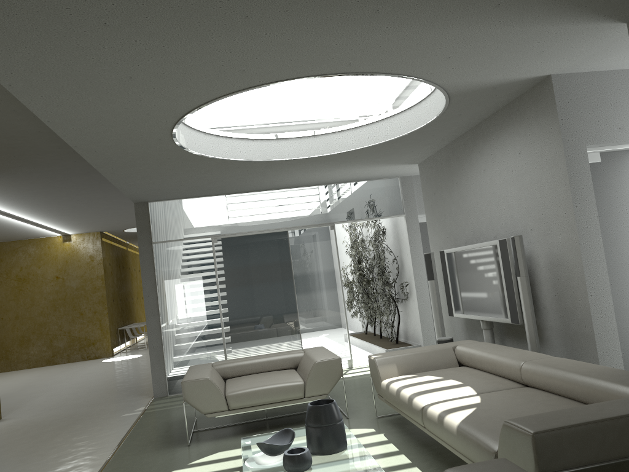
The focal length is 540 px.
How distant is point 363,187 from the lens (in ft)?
26.8

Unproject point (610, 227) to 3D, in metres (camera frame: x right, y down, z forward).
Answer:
(2.44, -0.07, 4.49)

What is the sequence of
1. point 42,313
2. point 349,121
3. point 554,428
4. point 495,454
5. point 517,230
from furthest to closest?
point 42,313, point 349,121, point 517,230, point 495,454, point 554,428

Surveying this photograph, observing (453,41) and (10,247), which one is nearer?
(453,41)

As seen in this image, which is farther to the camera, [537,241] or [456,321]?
[456,321]

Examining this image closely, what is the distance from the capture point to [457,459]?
367cm

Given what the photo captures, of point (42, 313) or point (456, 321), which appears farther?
point (42, 313)

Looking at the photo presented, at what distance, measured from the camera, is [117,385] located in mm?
9017

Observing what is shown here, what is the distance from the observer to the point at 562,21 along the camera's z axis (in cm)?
336

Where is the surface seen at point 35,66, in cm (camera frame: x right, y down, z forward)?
(-156, -95, 305)

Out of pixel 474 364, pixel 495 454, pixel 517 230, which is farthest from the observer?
pixel 517 230

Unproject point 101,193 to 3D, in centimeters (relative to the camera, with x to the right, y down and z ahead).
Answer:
(-376, -75, 960)

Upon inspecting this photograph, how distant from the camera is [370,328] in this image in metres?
11.2

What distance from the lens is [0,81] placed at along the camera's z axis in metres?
3.19

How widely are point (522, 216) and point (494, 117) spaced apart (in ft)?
3.38

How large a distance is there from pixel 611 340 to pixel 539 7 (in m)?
2.58

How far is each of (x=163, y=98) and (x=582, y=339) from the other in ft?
12.1

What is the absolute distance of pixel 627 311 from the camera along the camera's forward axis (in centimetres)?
443

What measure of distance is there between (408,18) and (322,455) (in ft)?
8.82

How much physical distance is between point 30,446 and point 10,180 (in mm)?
4071

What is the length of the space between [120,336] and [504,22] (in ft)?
47.5

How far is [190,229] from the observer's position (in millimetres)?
7721

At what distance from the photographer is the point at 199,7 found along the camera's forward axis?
265cm
